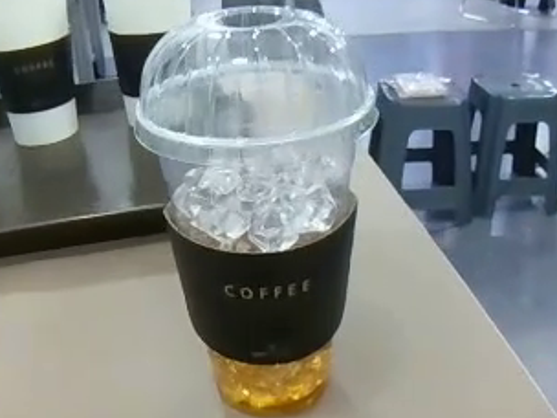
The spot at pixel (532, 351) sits 154.3 cm from the camera.
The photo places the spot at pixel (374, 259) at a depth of 41.3 cm.
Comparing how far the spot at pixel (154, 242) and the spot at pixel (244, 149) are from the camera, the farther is the spot at pixel (154, 242).
